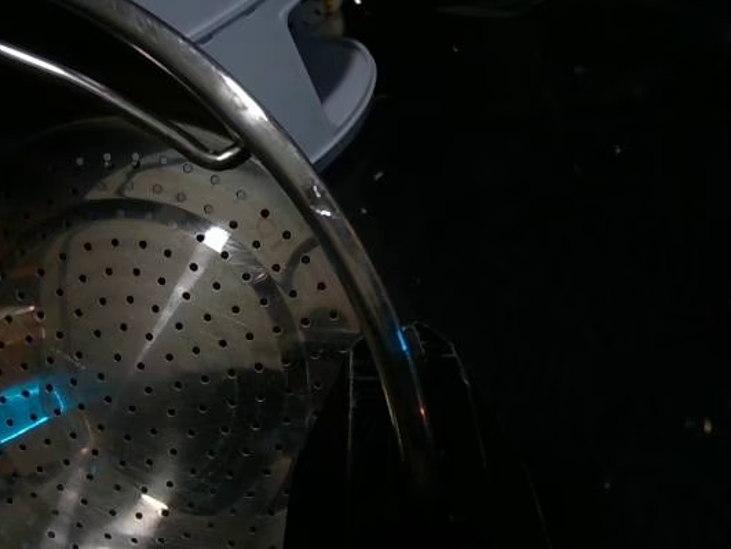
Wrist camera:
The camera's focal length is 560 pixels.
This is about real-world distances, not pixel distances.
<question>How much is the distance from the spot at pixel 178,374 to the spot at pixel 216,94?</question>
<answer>9.3 cm</answer>
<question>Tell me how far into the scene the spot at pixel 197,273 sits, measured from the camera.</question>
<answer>14.1 cm</answer>
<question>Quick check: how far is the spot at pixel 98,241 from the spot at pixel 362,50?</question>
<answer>34.7 cm</answer>
